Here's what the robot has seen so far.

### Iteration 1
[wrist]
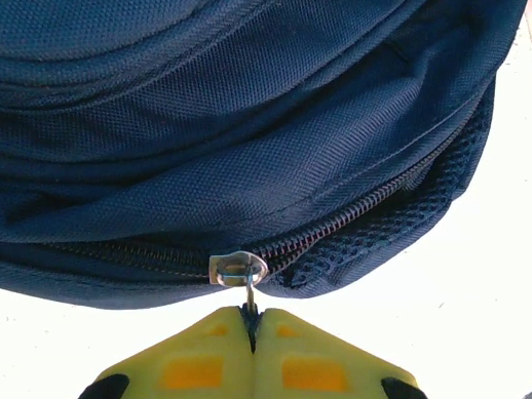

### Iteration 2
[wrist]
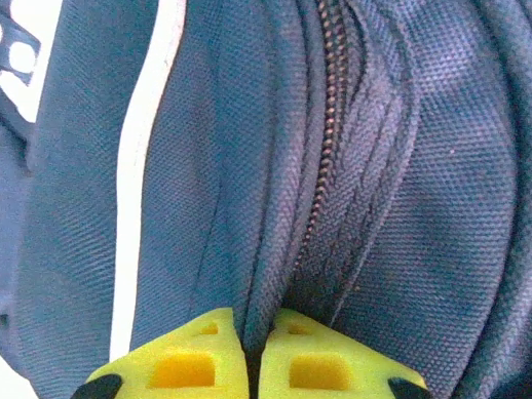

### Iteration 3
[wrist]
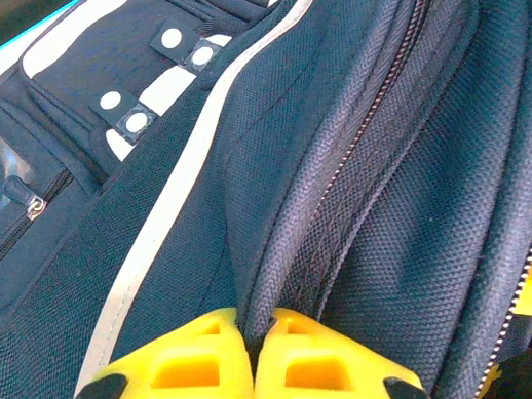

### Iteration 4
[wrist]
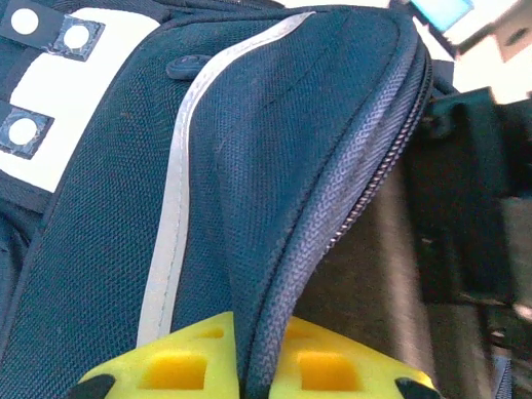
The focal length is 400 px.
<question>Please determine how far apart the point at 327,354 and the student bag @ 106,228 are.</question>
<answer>about 8.3cm</answer>
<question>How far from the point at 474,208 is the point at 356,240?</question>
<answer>about 2.7cm</answer>
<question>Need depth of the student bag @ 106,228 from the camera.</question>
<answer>about 12.4cm</answer>
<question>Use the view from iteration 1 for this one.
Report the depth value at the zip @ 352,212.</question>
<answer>about 12.0cm</answer>
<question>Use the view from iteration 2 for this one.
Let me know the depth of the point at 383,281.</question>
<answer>about 9.3cm</answer>
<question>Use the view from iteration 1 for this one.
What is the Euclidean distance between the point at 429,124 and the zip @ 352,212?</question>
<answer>about 3.6cm</answer>
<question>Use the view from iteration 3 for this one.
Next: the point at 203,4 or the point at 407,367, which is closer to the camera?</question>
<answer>the point at 407,367</answer>
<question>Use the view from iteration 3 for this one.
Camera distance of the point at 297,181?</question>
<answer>about 8.5cm</answer>
